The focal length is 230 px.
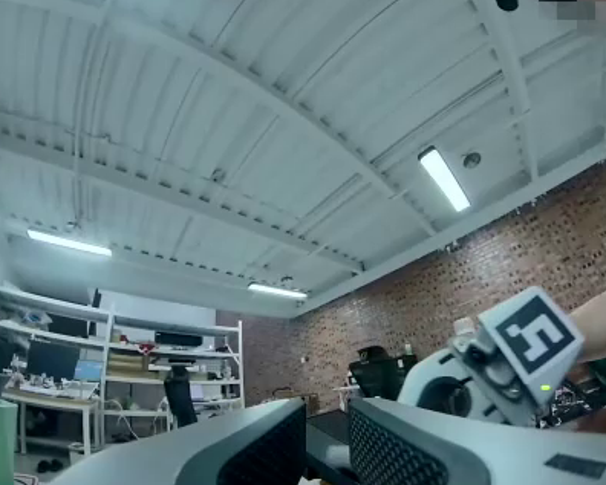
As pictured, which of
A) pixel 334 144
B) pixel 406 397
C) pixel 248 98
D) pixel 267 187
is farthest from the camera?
pixel 267 187

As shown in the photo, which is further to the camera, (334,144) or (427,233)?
(427,233)

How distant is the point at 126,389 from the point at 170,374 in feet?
7.661

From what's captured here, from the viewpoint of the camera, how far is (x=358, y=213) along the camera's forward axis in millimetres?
3337

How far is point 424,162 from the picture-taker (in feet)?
6.830

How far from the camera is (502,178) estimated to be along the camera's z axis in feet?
8.867

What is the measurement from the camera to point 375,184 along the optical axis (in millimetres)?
2690

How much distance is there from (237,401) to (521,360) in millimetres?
4032

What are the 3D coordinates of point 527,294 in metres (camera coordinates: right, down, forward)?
(0.191, 0.037, 0.141)

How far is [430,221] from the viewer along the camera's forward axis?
3.519 meters

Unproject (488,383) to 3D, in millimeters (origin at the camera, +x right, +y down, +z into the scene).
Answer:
(158, 115, 135)

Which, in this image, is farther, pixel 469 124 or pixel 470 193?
pixel 470 193

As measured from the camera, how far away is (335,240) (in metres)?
3.876

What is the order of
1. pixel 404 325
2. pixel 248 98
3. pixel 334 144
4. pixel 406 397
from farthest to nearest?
pixel 404 325 > pixel 334 144 > pixel 248 98 > pixel 406 397

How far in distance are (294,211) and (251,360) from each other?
4.149 meters

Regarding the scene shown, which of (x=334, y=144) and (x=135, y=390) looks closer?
(x=334, y=144)

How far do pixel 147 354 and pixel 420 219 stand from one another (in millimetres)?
4542

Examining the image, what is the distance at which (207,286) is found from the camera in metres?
4.541

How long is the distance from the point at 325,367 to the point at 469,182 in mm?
4226

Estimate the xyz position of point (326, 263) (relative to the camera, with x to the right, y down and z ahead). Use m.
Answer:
(0.454, 0.409, 4.428)

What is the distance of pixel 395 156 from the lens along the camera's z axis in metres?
2.545

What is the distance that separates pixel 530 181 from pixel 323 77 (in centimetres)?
332.5

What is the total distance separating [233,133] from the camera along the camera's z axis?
7.254 ft
